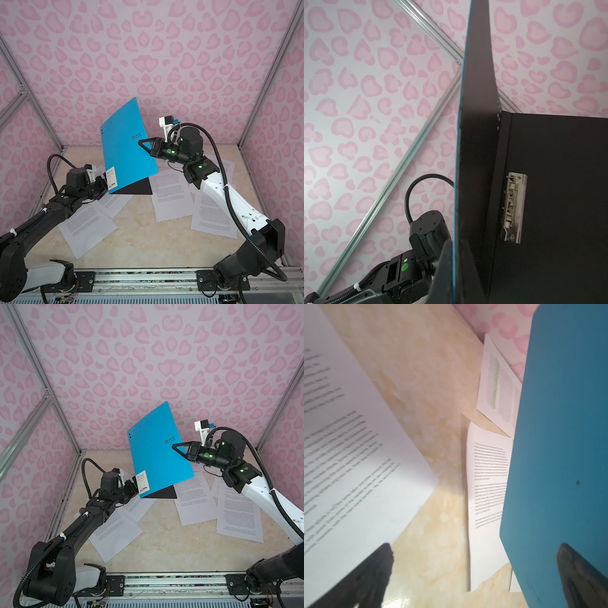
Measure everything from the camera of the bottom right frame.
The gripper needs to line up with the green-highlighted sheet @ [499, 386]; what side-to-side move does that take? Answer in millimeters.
77 mm to the right
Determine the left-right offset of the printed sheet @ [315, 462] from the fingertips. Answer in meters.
0.151 m to the left
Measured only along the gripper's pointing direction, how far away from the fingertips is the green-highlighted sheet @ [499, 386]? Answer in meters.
0.433 m
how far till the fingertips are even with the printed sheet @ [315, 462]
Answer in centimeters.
8.5 cm
